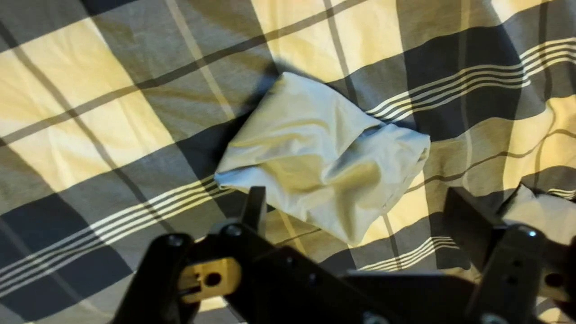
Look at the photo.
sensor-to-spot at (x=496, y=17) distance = 39 cm
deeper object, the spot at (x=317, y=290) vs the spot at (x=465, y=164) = the spot at (x=465, y=164)
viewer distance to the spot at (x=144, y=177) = 42 cm
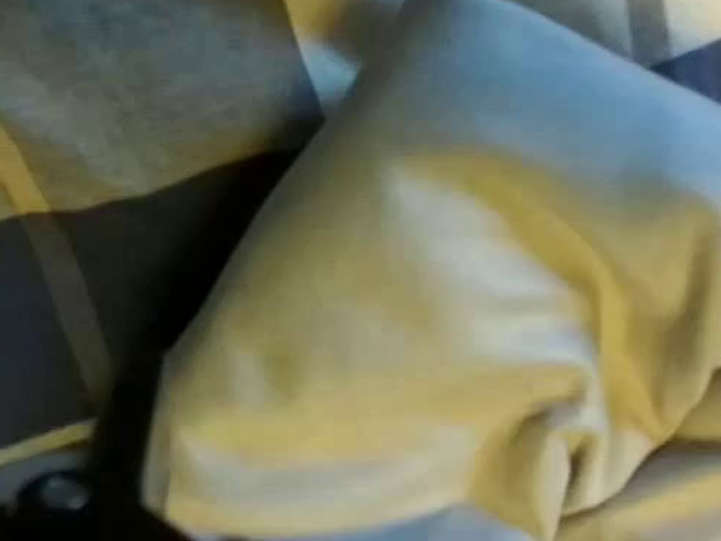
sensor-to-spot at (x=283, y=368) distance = 23 cm
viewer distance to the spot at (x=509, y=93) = 22 cm
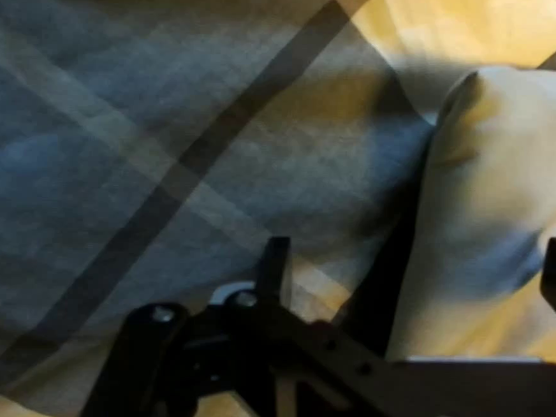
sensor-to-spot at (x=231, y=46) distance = 14 cm
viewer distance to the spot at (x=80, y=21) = 13 cm
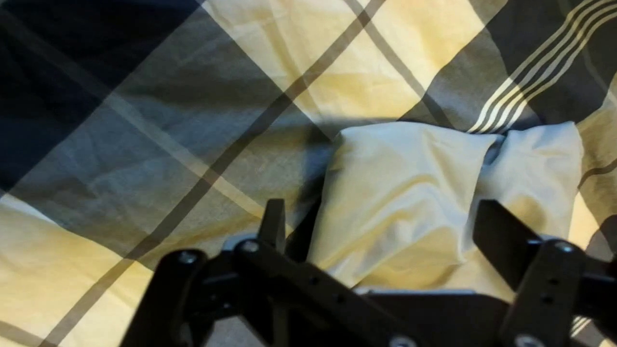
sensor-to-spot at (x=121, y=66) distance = 21 cm
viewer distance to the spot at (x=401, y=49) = 27 cm
